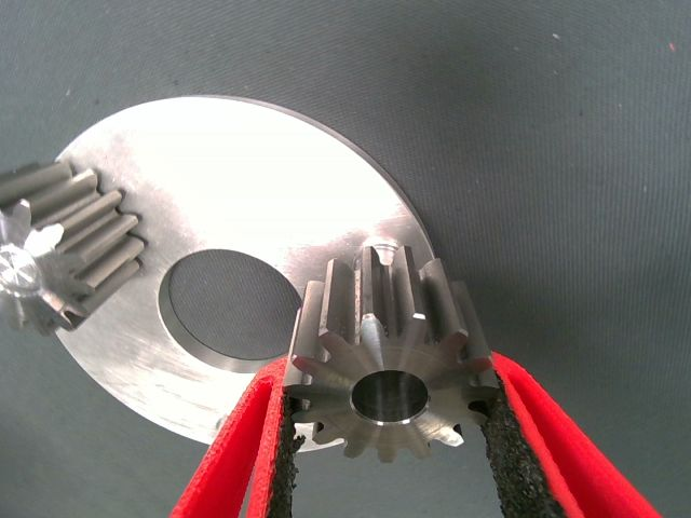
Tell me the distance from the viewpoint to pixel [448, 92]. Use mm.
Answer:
106 mm
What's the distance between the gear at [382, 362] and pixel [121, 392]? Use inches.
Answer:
5.2 in
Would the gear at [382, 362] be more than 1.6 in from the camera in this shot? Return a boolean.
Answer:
true
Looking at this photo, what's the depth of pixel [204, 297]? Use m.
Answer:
0.145 m
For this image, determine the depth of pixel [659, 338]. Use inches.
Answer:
5.4 in
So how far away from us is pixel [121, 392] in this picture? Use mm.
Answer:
163 mm
